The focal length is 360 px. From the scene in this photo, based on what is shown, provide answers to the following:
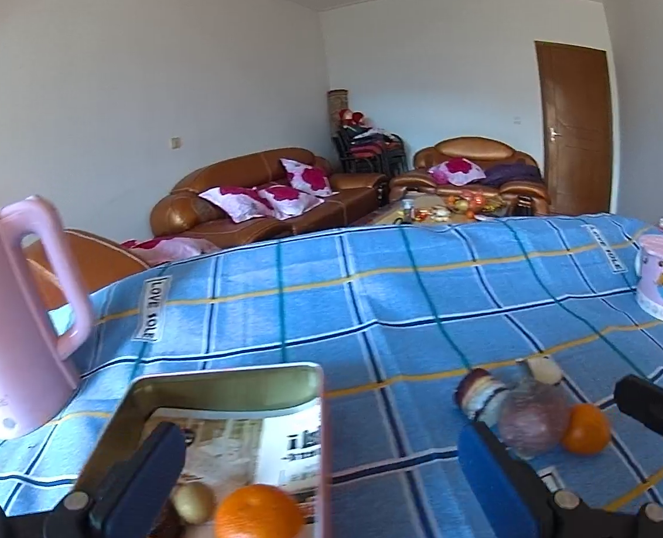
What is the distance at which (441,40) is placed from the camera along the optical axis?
346.8cm

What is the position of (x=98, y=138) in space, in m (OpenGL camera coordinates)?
(-1.515, 0.938, -1.906)

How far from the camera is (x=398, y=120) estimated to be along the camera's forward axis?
4046mm

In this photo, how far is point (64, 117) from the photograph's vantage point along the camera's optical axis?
1658 mm

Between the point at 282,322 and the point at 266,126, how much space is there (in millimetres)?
3363

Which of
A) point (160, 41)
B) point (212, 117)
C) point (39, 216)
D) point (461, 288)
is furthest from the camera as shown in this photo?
point (212, 117)

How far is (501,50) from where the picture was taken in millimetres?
3209

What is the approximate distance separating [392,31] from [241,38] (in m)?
1.87

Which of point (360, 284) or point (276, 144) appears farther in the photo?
point (276, 144)

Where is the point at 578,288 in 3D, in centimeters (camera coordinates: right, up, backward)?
(31.0, -1.2, -37.2)

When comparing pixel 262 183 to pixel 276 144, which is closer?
pixel 262 183

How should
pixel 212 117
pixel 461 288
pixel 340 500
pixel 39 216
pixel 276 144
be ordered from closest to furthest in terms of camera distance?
pixel 340 500 < pixel 39 216 < pixel 461 288 < pixel 212 117 < pixel 276 144

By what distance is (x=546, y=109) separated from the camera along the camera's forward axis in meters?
3.26

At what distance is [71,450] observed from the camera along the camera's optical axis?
209 mm

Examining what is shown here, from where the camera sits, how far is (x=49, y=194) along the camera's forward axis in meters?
1.65

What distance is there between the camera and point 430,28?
3.46m

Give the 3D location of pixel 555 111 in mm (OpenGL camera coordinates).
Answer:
(2512, 1900, -3214)

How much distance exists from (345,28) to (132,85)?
2974 millimetres

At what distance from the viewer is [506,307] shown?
1.154 feet

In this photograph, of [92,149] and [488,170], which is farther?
[488,170]

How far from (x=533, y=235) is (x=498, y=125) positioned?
3.89 m

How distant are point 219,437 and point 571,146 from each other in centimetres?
444.8

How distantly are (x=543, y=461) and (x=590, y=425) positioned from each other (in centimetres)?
3.9
